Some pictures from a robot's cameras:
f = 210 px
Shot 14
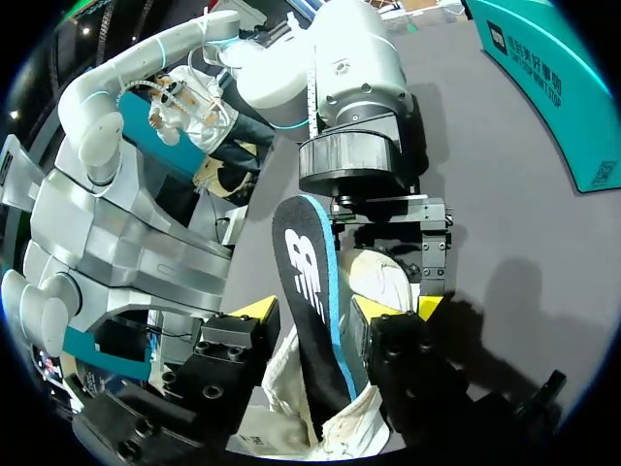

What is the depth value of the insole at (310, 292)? About 12.3 cm.
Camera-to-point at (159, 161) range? 152.8 cm from the camera.
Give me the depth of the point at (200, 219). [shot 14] Looks like 100.4 cm.
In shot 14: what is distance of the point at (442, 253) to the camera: The camera is 13.6 cm from the point at (442, 253).
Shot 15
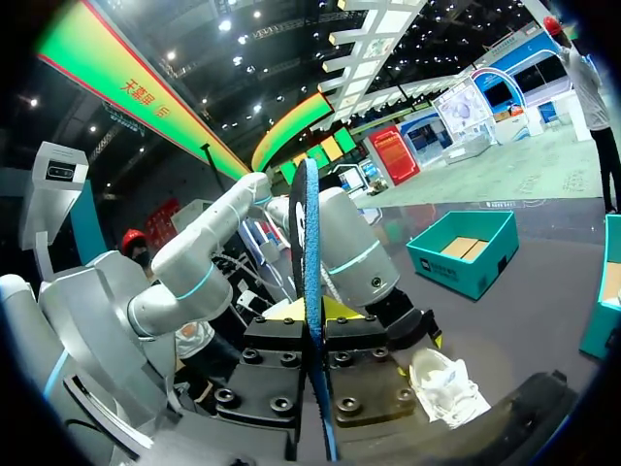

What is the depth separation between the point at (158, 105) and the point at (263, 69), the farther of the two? About 121.4 cm.
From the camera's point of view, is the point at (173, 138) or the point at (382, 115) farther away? The point at (382, 115).
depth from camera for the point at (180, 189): Close to 627.1 cm.
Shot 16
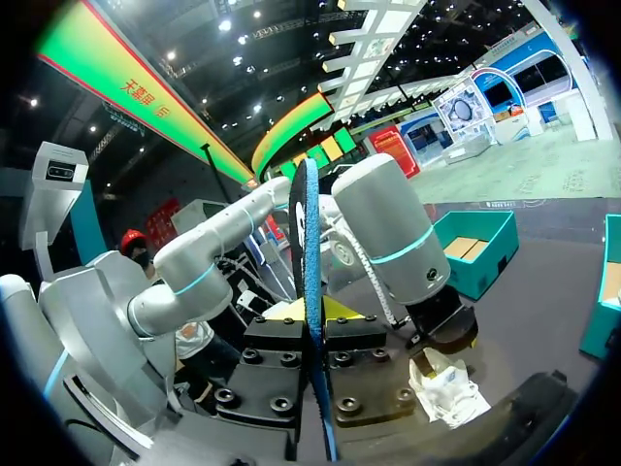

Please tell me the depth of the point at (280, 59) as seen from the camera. 467.5 cm, roughly.
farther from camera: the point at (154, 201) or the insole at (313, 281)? The point at (154, 201) is deeper.
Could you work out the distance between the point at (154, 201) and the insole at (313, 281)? Somewhere around 799.2 cm.
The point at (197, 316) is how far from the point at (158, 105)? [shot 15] Straight line: 606.0 cm.
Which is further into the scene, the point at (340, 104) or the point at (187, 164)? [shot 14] Looks like the point at (187, 164).
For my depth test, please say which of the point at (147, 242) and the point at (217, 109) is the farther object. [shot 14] That would be the point at (217, 109).
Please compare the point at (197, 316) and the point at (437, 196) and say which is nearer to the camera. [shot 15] Closer: the point at (197, 316)
